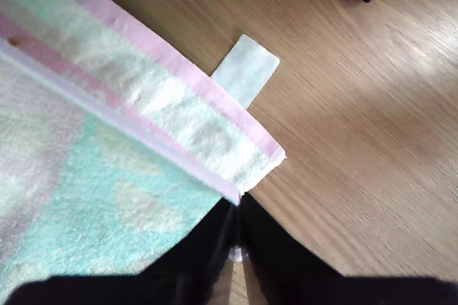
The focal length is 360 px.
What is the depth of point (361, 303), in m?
0.05
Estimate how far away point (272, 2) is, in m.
0.23
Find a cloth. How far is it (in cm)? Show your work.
Location: (248, 65)
Endpoints: (228, 92), (262, 47)
Span in pixels = √((262 − 228)² + (92 − 47)²) = 56 px
Physical span ≈ 3.6 cm
Depth = focal length × physical span ÷ span in pixels = 360 × 3.6 ÷ 56 = 23.1 cm
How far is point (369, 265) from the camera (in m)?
0.21
